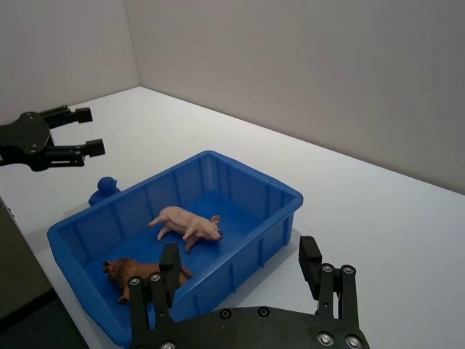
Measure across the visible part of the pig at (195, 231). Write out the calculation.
Physical size ≈ 9.7 cm
Opposite edges: (151, 222), (222, 237)
Apparent size = √((222 - 151)² + (237 - 222)²) = 73 px
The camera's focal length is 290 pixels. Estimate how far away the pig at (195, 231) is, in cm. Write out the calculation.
Depth = focal length · physical size / apparent size = 290 · 9.7 / 73 = 38.5 cm
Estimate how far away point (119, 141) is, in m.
0.65
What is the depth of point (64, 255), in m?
0.28
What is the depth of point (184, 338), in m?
0.10
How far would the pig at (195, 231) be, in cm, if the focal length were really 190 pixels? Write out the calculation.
Depth = focal length · physical size / apparent size = 190 · 9.7 / 73 = 25.2 cm
